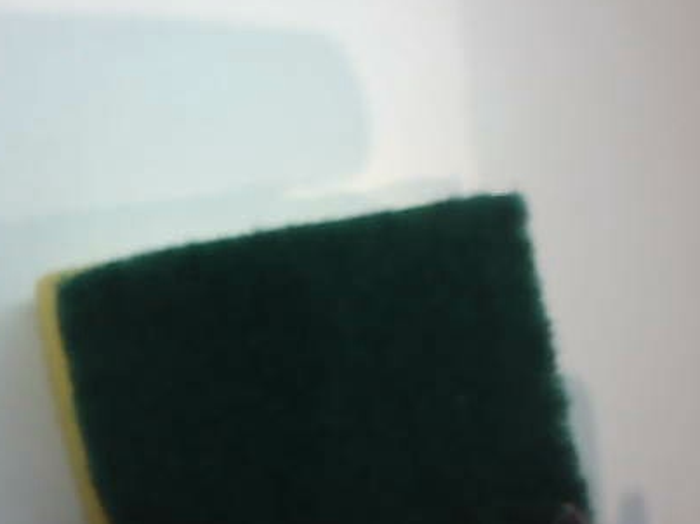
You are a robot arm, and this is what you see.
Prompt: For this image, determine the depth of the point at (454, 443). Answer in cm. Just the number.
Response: 10.9

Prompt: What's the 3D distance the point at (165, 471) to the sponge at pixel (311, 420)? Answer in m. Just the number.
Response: 0.019

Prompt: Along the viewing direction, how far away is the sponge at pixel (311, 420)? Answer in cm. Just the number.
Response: 10.0

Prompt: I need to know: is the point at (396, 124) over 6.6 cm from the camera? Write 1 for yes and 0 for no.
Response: 1

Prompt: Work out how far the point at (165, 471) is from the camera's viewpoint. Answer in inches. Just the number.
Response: 3.6

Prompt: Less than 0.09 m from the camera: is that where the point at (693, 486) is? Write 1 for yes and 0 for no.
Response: 0

